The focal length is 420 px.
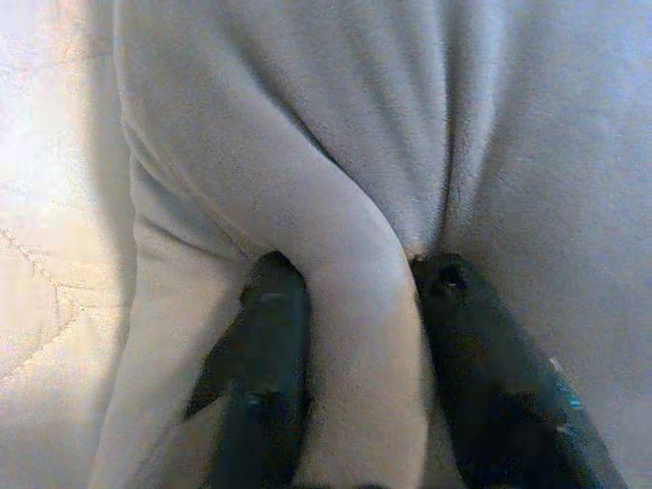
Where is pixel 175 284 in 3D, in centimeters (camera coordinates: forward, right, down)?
(10.7, -3.9, 0.9)

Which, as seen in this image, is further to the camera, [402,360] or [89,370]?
[89,370]

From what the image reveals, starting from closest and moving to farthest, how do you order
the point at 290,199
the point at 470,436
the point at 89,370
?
the point at 470,436, the point at 290,199, the point at 89,370

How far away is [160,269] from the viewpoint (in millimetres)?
111

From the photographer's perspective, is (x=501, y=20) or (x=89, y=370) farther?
(x=89, y=370)

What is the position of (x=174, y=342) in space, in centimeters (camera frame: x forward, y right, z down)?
(9.9, -3.6, 2.2)

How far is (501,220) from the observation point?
0.275 ft

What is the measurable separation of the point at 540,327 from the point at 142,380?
0.09 metres

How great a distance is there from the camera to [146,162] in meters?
0.10

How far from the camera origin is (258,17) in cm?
8.0

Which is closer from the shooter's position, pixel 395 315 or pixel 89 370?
pixel 395 315

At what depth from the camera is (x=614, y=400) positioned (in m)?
0.08

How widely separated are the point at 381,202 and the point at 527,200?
2.8 cm

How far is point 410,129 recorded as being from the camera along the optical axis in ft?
0.27

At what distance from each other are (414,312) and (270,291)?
0.99 inches

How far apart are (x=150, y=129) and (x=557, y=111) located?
0.09m

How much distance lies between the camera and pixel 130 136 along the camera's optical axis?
4.21 inches

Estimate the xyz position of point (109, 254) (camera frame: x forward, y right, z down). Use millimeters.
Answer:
(138, -72, 2)

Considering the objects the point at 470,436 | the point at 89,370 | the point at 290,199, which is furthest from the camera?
the point at 89,370

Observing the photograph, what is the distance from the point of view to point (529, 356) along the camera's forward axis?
0.06m

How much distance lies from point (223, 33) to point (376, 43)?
0.03m

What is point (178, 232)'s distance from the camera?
4.15 inches

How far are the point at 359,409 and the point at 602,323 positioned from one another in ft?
0.17
